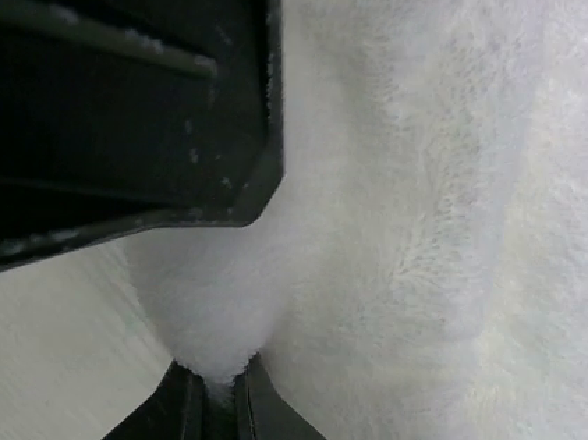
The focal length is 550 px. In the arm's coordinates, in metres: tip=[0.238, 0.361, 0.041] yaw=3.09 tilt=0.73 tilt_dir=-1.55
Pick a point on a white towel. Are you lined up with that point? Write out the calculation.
White towel: pixel (218, 351)
Spot straight below the gripper: (221, 360)
Gap right in the picture ≈ 0.002 m
Gap up in the picture ≈ 0.008 m
Picture right, in the arm's axes = (cos(yaw), sin(yaw)) = (cos(3.09), sin(3.09)) = (-0.999, 0.052)
Picture up, in the arm's axes = (-sin(yaw), cos(yaw)) = (-0.052, -0.999)
Move = gap right * picture right + gap up * picture up = 0.002 * (-0.999, 0.052) + 0.008 * (-0.052, -0.999) = (-0.002, -0.008) m
New position = tip + move = (0.238, 0.361) + (-0.002, -0.008) = (0.236, 0.353) m
Distance to move = sqrt((-0.002)^2 + (-0.008)^2) = 0.008 m
Lined up (within 0.02 m)? 0.008 < 0.02, so yes
